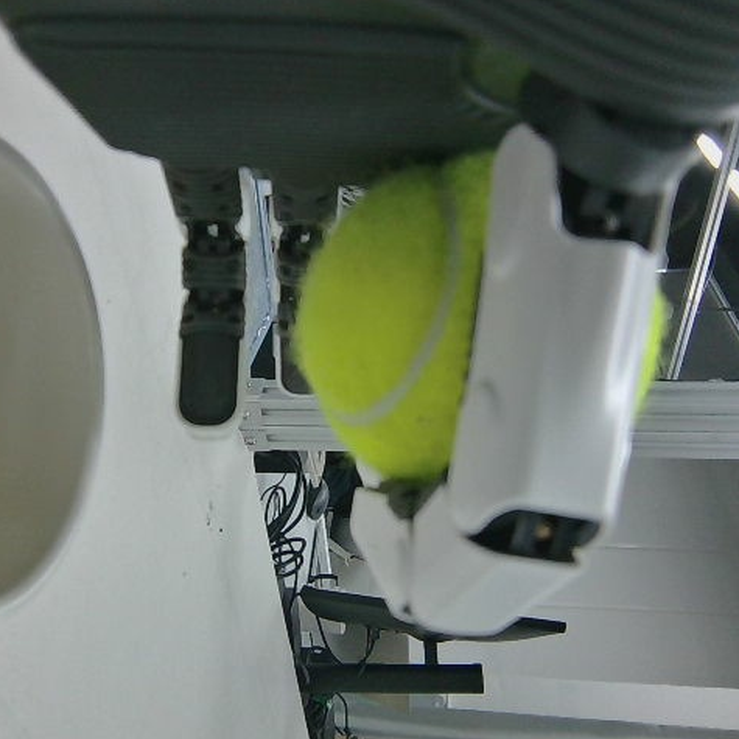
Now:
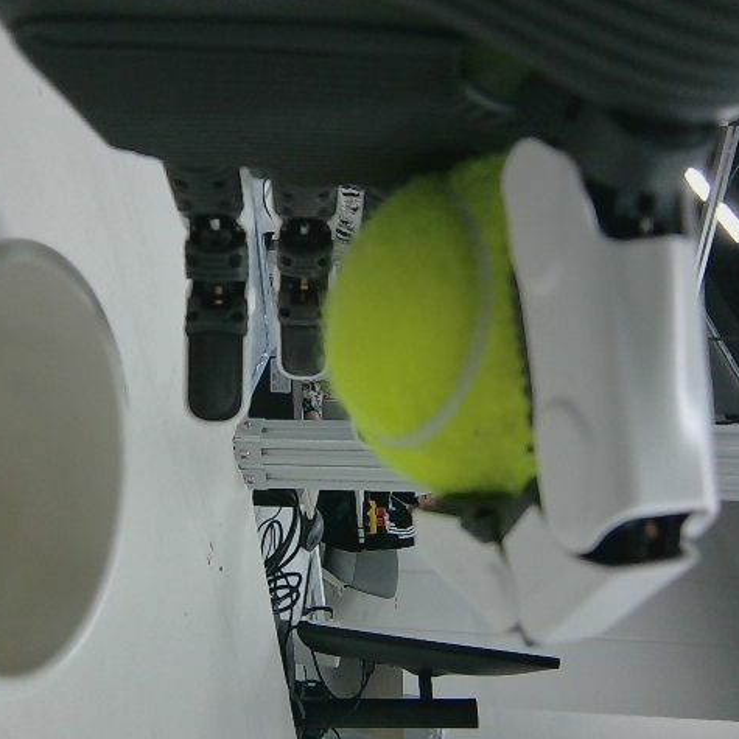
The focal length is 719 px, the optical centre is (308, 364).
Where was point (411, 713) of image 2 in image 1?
[416, 678]
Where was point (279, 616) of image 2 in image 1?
[283, 582]
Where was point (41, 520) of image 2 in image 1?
[9, 454]
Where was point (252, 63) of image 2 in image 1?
on the gripper
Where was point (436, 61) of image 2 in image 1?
on the gripper
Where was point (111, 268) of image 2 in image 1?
[99, 212]
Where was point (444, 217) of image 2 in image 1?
moved
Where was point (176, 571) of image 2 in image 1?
[174, 531]
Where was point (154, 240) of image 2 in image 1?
[146, 186]
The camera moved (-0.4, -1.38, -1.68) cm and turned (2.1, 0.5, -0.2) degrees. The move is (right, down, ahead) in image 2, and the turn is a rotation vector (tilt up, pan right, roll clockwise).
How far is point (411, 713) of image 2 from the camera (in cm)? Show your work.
Match in image 1: (416, 678)
Lens distortion: small
With the camera's turn undone = (416, 678) rotated by (-2.1, -0.5, 0.2) degrees = (410, 710)
Shift in y = 710 − 713 = -3 px, too small to triangulate
Depth by eye ≈ 107.8 cm
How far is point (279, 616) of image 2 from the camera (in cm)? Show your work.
Match in image 1: (283, 582)
Lens distortion: small
With the camera's turn undone = (283, 582) rotated by (-2.1, -0.5, 0.2) degrees = (276, 611)
Shift in y = 611 − 616 = -5 px, too small to triangulate
Depth by eye ≈ 93.6 cm
